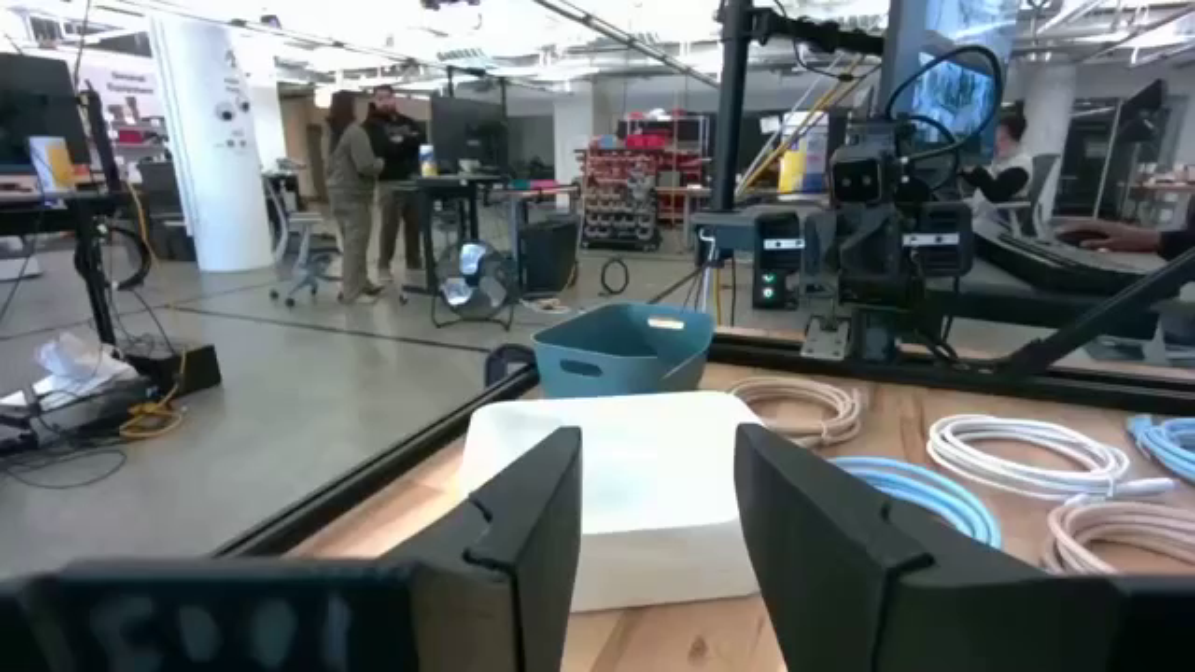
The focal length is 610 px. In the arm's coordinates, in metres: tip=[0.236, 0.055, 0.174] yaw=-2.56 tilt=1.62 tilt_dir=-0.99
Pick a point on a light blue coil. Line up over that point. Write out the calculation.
Light blue coil: at (930, 488)
Where the gripper would land: below the picture
Offset right in the picture ~ 0.221 m
Offset up in the picture ~ 0.281 m
Picture right, in the arm's axes = (cos(yaw), sin(yaw)) = (cos(-2.56), sin(-2.56)) = (-0.836, -0.549)
Picture up, in the arm's axes = (-sin(yaw), cos(yaw)) = (0.549, -0.836)
Move = offset right * picture right + offset up * picture up = 0.221 * (-0.836, -0.549) + 0.281 * (0.549, -0.836) = (-0.030, -0.356) m
Goal = tip + move = (0.236, 0.055) + (-0.030, -0.356) = (0.206, -0.301) m
Length of the move = sqrt((-0.030)**2 + (-0.356)**2) = 0.357 m
Lined up before moving (within 0.02 m)? 0.357 >= 0.02, so no
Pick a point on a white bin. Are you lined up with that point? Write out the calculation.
White bin: at (661, 534)
Where the gripper would land: below the picture
Offset right in the picture ~ 0.019 m
Offset up in the picture ~ 0.190 m
Picture right, in the arm's axes = (cos(yaw), sin(yaw)) = (cos(-2.56), sin(-2.56)) = (-0.836, -0.549)
Picture up, in the arm's axes = (-sin(yaw), cos(yaw)) = (0.549, -0.836)
Move = offset right * picture right + offset up * picture up = 0.019 * (-0.836, -0.549) + 0.190 * (0.549, -0.836) = (0.088, -0.169) m
Goal = tip + move = (0.236, 0.055) + (0.088, -0.169) = (0.324, -0.114) m
Length of the move = sqrt(0.088**2 + (-0.169)**2) = 0.191 m
Lined up (within 0.02 m)? 0.191 >= 0.02, so no
